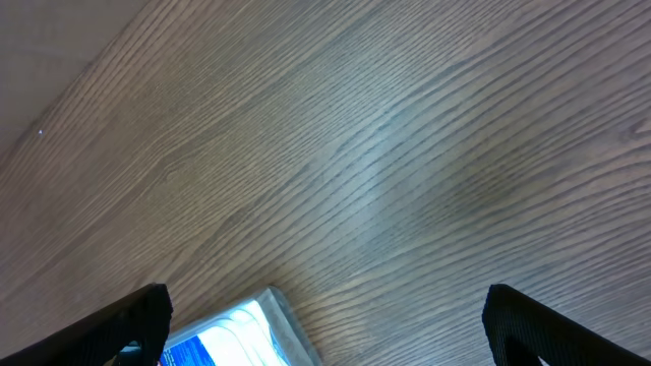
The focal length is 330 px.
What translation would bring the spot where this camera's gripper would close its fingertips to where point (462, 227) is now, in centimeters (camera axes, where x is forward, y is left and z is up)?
(20.6, -12.8, -0.7)

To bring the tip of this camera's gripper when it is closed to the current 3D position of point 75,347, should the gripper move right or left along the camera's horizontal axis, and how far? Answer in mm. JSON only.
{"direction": "left", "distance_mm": 46}

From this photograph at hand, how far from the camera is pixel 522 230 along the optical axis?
0.941 ft

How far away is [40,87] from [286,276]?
0.367 metres

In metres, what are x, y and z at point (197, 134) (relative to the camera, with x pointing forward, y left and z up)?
(0.369, 0.140, 0.053)

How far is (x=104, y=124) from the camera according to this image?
0.405m

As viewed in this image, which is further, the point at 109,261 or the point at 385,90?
the point at 109,261

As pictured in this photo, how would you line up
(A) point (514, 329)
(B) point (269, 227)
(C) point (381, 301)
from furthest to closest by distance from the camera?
(B) point (269, 227) → (C) point (381, 301) → (A) point (514, 329)

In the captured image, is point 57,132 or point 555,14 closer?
point 555,14

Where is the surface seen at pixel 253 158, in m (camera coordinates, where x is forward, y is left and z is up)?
(0.353, 0.073, 0.025)

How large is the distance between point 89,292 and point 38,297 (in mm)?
102

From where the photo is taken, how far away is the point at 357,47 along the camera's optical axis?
0.309 metres

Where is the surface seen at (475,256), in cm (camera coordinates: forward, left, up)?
(30.0, -14.0, -6.9)

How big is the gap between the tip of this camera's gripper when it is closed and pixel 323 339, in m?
0.291

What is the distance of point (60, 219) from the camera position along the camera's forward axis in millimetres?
445

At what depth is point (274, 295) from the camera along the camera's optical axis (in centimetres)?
34.8

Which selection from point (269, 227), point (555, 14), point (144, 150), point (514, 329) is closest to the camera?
point (514, 329)

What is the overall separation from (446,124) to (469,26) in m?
0.084

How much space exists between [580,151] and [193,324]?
0.438 meters

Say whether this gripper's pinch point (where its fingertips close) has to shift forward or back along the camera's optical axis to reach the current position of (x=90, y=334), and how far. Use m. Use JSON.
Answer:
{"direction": "back", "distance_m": 0.030}

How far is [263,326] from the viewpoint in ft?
1.045

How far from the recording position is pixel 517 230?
28.8cm

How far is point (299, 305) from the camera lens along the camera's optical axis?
357 mm

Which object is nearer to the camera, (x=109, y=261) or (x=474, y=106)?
(x=474, y=106)

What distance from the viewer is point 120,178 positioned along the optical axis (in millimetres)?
407

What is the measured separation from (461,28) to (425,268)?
0.717ft

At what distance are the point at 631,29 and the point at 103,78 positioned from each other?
523 mm
